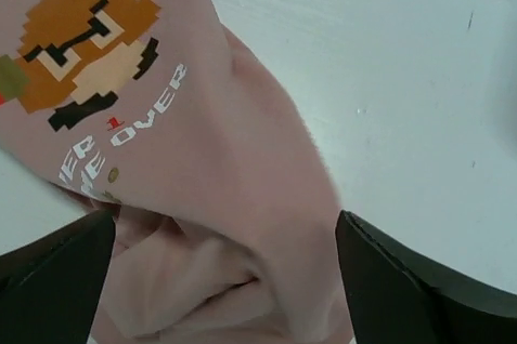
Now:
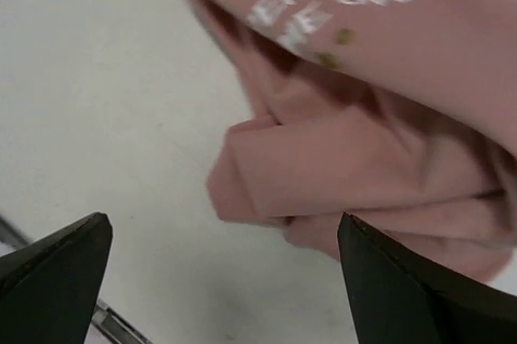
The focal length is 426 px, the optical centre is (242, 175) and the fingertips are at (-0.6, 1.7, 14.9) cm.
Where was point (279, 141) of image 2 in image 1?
[116, 272]
